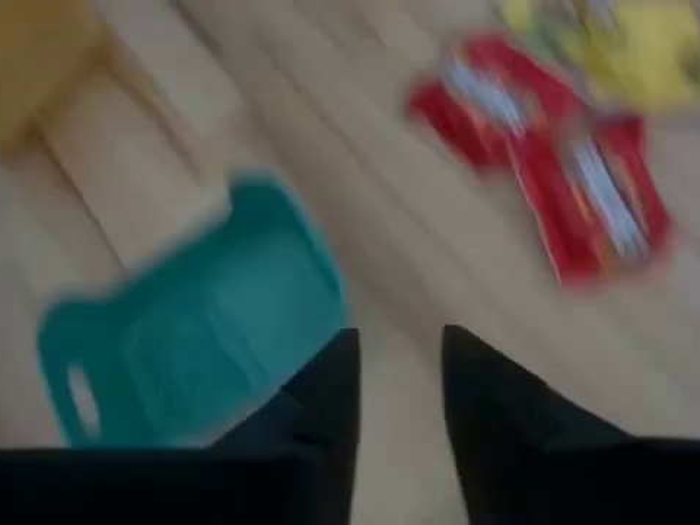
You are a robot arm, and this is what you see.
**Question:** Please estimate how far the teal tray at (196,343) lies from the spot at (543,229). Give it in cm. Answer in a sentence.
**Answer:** It comes to 20.7 centimeters.

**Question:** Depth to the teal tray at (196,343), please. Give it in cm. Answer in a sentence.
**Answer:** I'd estimate 28.3 centimeters.

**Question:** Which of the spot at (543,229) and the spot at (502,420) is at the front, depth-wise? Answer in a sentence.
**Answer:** Pretty sure it's the spot at (502,420).

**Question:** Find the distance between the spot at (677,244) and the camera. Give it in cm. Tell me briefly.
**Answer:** Approximately 24.5 centimeters.

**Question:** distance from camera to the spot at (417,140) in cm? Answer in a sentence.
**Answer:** The depth is 29.2 centimeters.

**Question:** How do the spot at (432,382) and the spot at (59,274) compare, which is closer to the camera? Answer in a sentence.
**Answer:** The spot at (432,382) is closer to the camera.

